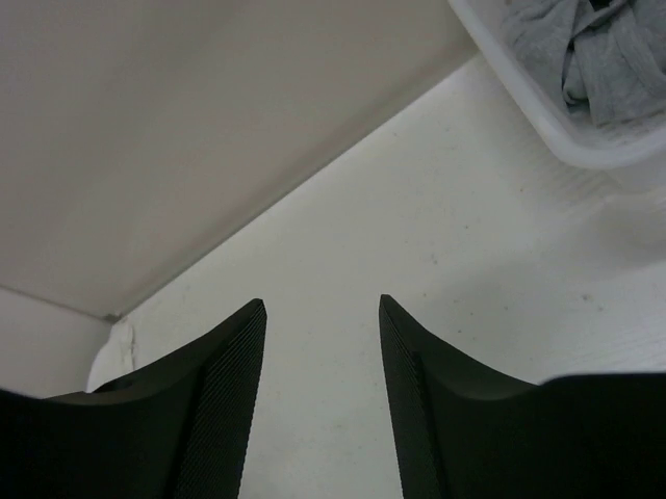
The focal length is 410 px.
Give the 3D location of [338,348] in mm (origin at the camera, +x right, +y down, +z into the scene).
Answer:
(4, 105, 451)

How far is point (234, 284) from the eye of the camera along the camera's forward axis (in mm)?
647

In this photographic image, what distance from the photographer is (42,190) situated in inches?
24.29

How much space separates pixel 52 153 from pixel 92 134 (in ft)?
0.23

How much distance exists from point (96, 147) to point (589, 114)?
23.19 inches

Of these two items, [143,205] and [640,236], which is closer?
[640,236]

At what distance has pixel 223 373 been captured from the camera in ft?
0.31

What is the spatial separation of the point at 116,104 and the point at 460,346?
50.2 cm

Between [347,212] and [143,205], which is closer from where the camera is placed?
[347,212]

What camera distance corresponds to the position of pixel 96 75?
0.48 meters

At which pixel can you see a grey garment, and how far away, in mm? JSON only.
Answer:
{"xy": [583, 51], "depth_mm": 313}

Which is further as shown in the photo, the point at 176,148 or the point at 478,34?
the point at 176,148

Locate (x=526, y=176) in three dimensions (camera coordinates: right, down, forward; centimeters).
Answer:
(18.4, -7.4, 39.1)

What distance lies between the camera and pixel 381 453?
1.199ft

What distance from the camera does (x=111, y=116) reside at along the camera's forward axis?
1.739 ft

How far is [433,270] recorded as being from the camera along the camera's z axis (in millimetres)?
414

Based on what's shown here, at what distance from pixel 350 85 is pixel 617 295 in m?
0.40

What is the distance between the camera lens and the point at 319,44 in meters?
0.49
